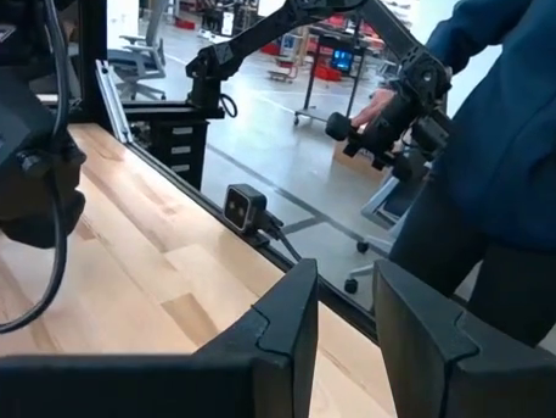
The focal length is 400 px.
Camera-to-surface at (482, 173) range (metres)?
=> ~0.55 metres
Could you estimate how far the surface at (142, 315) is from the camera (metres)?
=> ~0.35 metres
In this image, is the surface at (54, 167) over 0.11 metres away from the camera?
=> Yes
